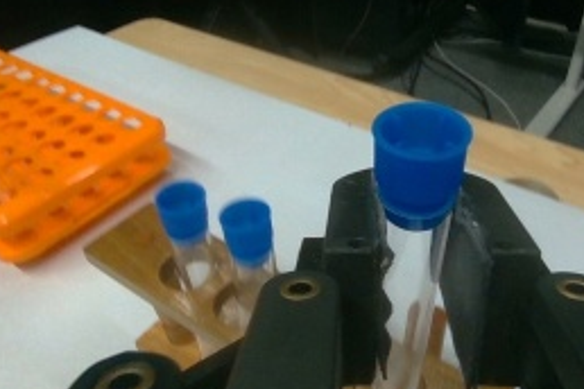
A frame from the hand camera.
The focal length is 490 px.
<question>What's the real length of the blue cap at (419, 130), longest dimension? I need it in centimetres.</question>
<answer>It's about 1.9cm long.</answer>
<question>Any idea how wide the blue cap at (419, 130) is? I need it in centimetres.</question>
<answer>My estimate is 1.2cm.</answer>
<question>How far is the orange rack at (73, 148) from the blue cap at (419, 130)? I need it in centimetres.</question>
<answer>roughly 31.5cm</answer>
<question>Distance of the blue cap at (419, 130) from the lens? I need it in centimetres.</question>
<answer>Depth: 7.1cm.</answer>
